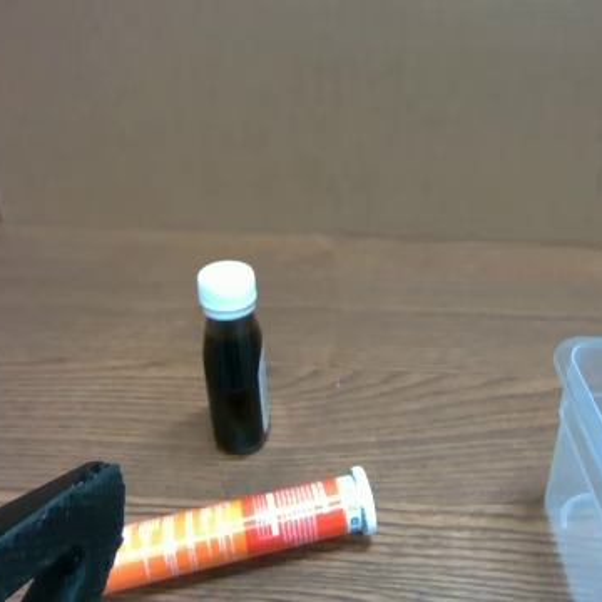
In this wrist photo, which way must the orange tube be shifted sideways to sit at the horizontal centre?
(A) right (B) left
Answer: (A)
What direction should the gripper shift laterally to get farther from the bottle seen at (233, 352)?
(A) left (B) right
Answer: (B)
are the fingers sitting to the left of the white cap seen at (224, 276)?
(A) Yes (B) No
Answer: (B)
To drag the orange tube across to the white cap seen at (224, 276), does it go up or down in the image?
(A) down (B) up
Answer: (B)
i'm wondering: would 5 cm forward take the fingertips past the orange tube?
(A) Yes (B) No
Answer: (B)
